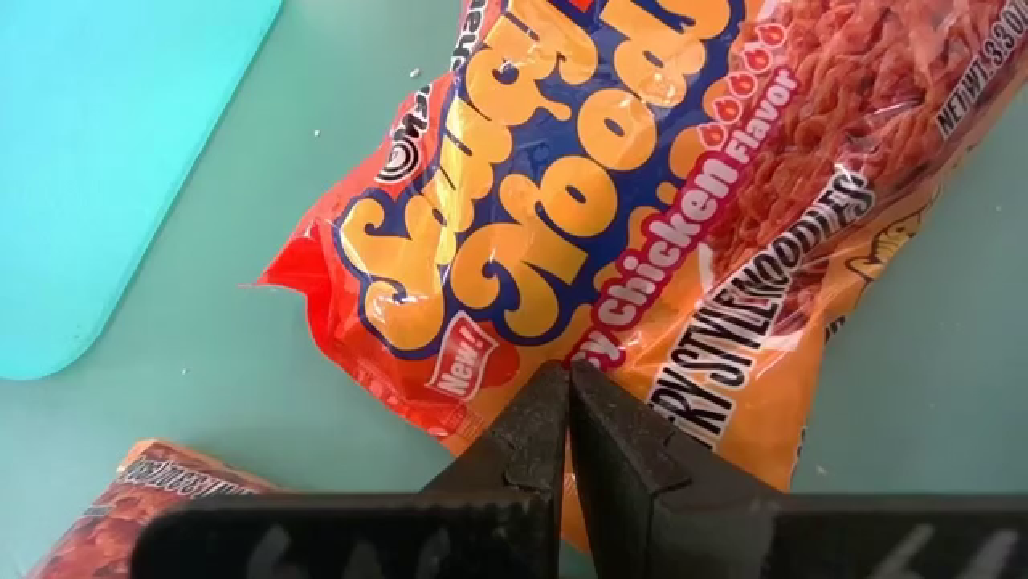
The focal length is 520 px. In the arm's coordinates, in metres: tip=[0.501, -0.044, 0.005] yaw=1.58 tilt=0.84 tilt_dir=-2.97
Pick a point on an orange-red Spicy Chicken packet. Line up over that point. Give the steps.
Orange-red Spicy Chicken packet: pixel (633, 203)
Spot straight below the gripper: (566, 385)
Gap right in the picture ≈ 0.016 m
Gap up in the picture ≈ 0.022 m
Picture right, in the arm's axes = (cos(yaw), sin(yaw)) = (cos(1.58), sin(1.58)) = (-0.009, 1.000)
Picture up, in the arm's axes = (-sin(yaw), cos(yaw)) = (-1.000, -0.009)
Move = gap right · picture right + gap up · picture up = 0.016 · (-0.009, 1.000) + 0.022 · (-1.000, -0.009) = (-0.022, 0.016) m
Target = tip + move = (0.501, -0.044) + (-0.022, 0.016) = (0.479, -0.028) m
Length of the move = √((-0.022)² + 0.016²) = 0.027 m
Lined up to begin with (within 0.02 m)? 0.027 ≥ 0.02, so no
